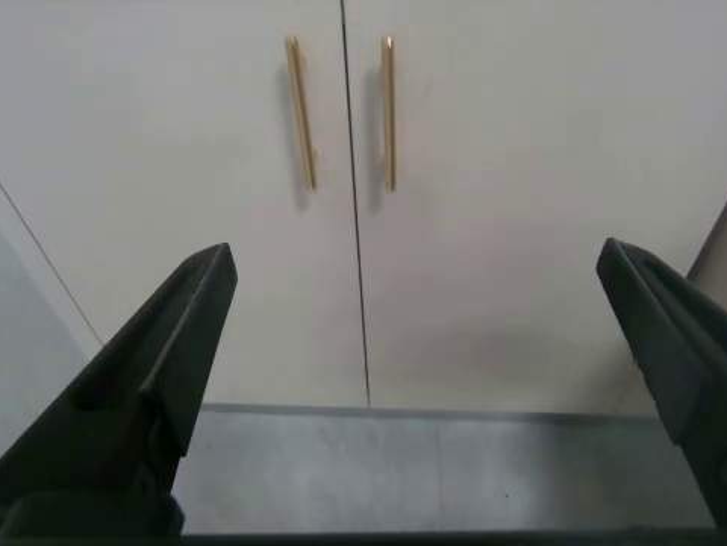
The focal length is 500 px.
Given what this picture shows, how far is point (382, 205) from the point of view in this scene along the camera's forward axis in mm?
538

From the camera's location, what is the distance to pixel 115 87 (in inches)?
18.14

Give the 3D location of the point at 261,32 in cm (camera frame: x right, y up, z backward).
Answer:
(-8.5, 20.1, -42.0)

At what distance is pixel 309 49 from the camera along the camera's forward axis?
0.427 m

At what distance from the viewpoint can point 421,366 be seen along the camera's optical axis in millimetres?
733

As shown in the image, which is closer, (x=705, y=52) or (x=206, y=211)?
(x=705, y=52)

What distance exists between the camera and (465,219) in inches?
21.49

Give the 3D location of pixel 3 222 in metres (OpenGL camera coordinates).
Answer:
(-0.412, 0.058, -0.581)

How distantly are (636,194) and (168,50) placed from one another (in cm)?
47.8

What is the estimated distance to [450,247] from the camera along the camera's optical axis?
1.885 feet

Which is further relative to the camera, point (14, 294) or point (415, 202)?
point (14, 294)

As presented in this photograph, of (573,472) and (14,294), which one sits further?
(573,472)

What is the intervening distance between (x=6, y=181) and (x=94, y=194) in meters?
0.090

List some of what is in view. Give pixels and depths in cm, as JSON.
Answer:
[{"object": "cabinet doors", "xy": [508, 228], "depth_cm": 55.2}]

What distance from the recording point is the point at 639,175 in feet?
1.633

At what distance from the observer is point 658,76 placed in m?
0.427

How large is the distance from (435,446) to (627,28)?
2.260 ft

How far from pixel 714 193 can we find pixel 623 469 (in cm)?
52.0
